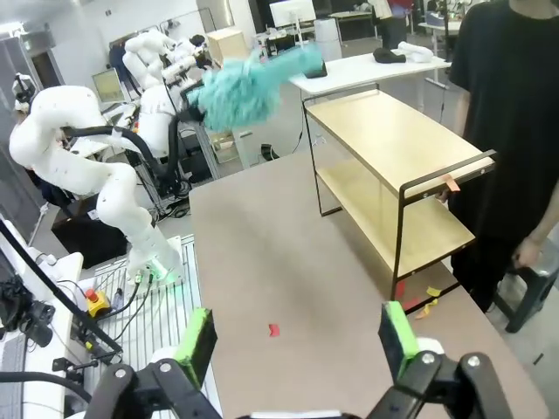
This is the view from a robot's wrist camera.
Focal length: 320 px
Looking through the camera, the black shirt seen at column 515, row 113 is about 55.9 centimetres away.
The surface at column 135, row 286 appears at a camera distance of 98.9 centimetres.
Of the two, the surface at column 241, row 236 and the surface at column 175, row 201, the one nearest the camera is the surface at column 241, row 236.
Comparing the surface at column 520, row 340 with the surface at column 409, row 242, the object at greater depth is the surface at column 520, row 340.
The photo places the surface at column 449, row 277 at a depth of 67.3 centimetres.
